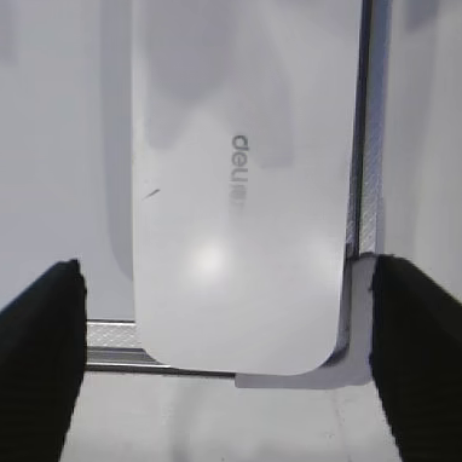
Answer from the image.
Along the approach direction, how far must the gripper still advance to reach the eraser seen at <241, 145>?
50 mm
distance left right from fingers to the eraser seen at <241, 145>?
Right by 5 mm
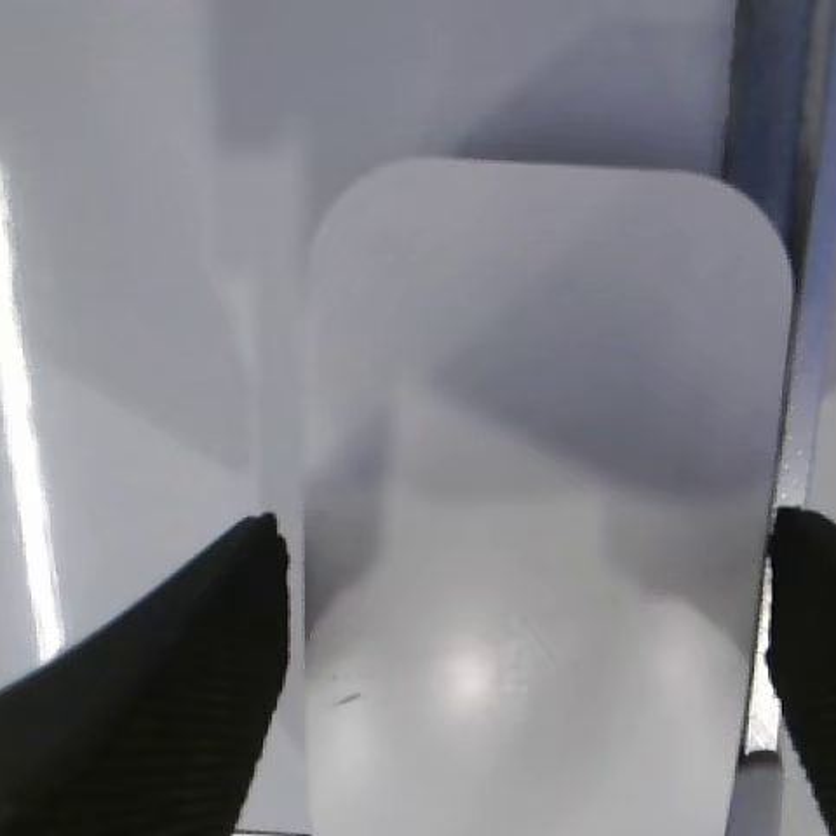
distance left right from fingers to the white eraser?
Right by 3 mm
